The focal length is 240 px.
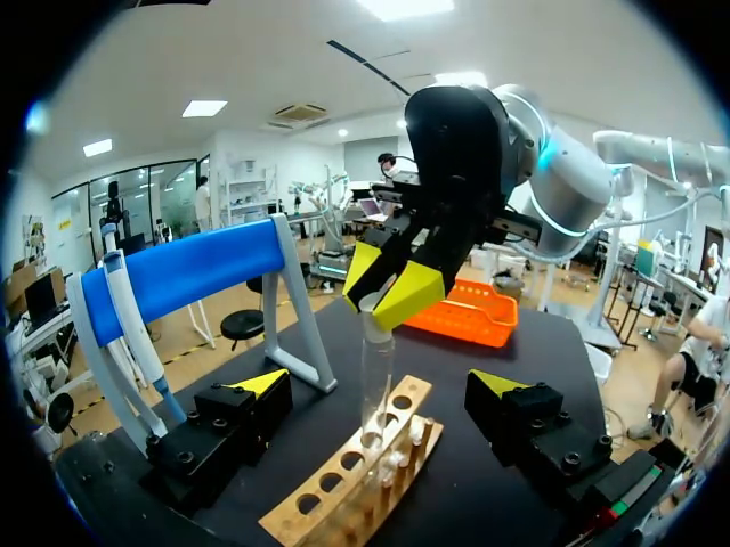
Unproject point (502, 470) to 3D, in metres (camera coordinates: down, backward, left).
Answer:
(0.238, -0.210, -0.162)

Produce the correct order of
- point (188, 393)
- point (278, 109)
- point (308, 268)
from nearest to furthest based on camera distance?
point (188, 393) < point (308, 268) < point (278, 109)

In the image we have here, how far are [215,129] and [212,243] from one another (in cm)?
488.5

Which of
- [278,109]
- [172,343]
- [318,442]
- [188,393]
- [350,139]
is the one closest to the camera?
[318,442]

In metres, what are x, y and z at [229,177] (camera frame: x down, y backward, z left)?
(-2.035, -3.643, 2.769)

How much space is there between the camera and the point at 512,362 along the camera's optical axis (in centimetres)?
41.3

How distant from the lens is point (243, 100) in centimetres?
227.2

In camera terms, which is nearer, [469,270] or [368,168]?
[469,270]

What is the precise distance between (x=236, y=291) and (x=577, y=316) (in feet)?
12.698

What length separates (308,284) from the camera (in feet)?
8.892

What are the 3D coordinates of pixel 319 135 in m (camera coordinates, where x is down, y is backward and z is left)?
(-3.436, -4.688, 1.294)

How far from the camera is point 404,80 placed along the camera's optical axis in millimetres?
2253

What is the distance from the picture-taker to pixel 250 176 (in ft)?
13.059

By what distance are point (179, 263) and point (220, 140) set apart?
4.889 meters

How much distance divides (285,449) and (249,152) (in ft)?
17.011

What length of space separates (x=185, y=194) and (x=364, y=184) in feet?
14.906

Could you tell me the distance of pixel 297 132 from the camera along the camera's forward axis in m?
4.173

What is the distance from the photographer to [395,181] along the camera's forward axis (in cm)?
18.1

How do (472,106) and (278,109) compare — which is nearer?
(472,106)

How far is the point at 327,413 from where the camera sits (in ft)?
1.051

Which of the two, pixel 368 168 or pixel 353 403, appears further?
pixel 368 168

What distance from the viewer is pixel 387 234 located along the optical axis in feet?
0.508

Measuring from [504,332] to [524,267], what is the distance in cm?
276.3
